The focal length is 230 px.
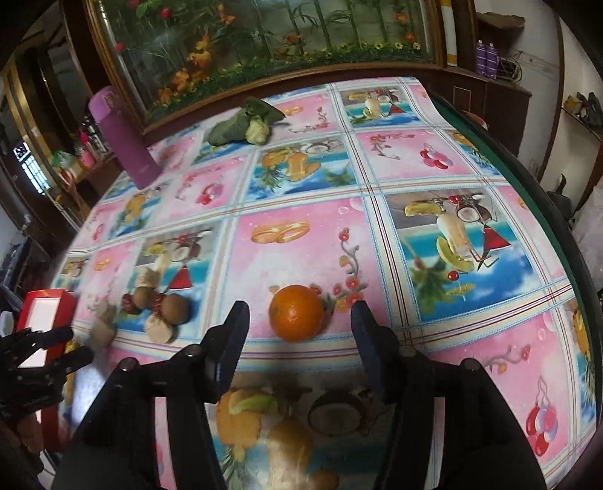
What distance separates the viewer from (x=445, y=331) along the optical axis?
0.121m

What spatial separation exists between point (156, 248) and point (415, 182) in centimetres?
29.9

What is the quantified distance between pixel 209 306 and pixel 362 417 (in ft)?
0.457

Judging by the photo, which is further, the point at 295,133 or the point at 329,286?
the point at 295,133

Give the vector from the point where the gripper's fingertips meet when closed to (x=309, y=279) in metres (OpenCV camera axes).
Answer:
(0.007, -0.014, 0.042)

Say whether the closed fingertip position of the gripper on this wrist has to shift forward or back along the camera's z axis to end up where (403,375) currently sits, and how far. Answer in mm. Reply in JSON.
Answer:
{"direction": "back", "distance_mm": 64}

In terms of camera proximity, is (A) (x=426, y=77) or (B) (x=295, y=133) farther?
(A) (x=426, y=77)

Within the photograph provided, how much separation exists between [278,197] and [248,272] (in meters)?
0.093

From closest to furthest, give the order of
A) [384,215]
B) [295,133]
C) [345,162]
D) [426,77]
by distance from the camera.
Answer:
1. [384,215]
2. [345,162]
3. [295,133]
4. [426,77]

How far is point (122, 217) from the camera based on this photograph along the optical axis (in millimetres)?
326

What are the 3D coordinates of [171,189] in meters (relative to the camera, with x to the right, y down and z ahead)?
(-0.208, -0.097, 0.330)

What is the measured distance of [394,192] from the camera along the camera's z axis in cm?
20.9

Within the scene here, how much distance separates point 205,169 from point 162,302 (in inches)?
9.78

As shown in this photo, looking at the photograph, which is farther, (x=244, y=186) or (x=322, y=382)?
(x=244, y=186)

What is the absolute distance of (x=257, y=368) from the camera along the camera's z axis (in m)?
0.136

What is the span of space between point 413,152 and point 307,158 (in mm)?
137

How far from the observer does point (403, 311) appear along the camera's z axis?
0.454 ft

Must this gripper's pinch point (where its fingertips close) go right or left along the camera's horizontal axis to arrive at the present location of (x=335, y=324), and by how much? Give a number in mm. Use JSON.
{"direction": "right", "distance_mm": 23}

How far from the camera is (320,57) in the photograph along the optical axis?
2.819ft

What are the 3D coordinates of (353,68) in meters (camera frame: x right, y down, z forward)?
(0.262, -0.859, 0.841)

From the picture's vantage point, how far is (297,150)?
30.1 cm

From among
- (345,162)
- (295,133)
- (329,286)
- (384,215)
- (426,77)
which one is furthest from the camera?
(426,77)

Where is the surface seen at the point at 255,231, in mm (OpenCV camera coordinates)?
(-41, -16, 215)

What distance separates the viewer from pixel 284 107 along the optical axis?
383mm

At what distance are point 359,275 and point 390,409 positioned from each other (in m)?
0.096

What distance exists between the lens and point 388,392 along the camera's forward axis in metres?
0.064

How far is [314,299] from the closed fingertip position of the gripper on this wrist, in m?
0.011
